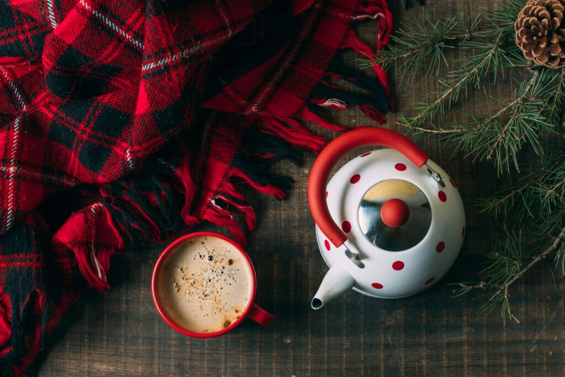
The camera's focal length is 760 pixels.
Next: pixel (315, 138) or the metal teapot lid at (395, 214), which is closer to the camera?
=> The metal teapot lid at (395, 214), by the look of it.
the pine branch at (423, 44) or the white teapot with red polka dots at (382, 217) nearer to camera
=> The nearer one is the white teapot with red polka dots.
Is the gap between the camera and the red teapot handle at (336, 155) smaller than 1400 mm? Reply YES or NO.
=> YES
How far is it from the pine branch at (423, 44) over to the white teapot with red polka dots at (382, 217)? Report lengths in mm.
=> ~311 mm
